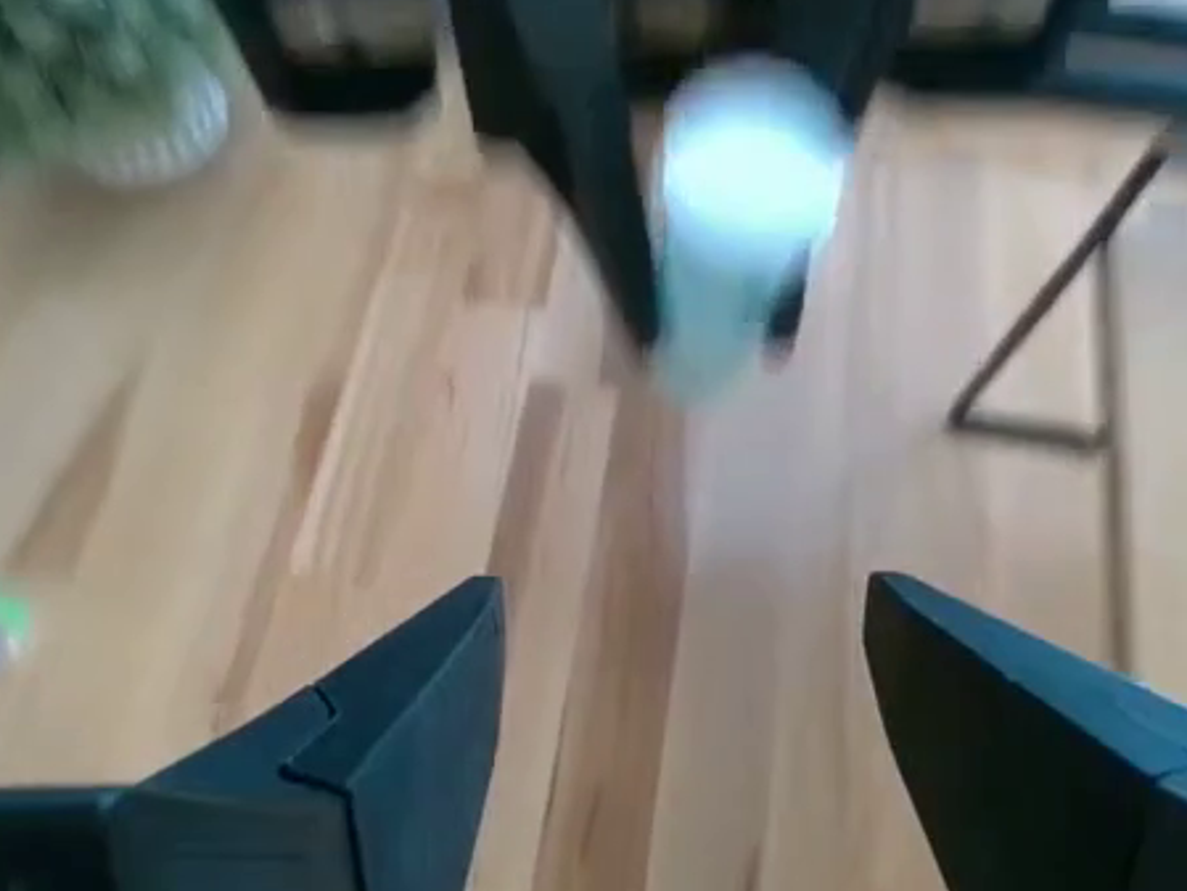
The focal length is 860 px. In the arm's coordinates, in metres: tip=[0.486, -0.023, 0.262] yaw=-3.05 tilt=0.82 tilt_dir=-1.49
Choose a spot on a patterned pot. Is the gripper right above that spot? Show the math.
Patterned pot: at (138, 159)
Spot straight below the gripper: (637, 799)
Error right in the image ≈ -0.250 m
Error up in the image ≈ 0.294 m
Image right, in the arm's axes = (cos(yaw), sin(yaw)) = (cos(-3.05), sin(-3.05)) = (-0.996, -0.091)
Image up, in the arm's axes = (-sin(yaw), cos(yaw)) = (0.091, -0.996)
Move = error right · image right + error up · image up = -0.250 · (-0.996, -0.091) + 0.294 · (0.091, -0.996) = (0.276, -0.270) m
New position = tip + move = (0.486, -0.023) + (0.276, -0.270) = (0.762, -0.293) m
Length of the move = √(0.276² + (-0.270)²) = 0.386 m
Lined up (within 0.02 m)? 0.386 ≥ 0.02, so no
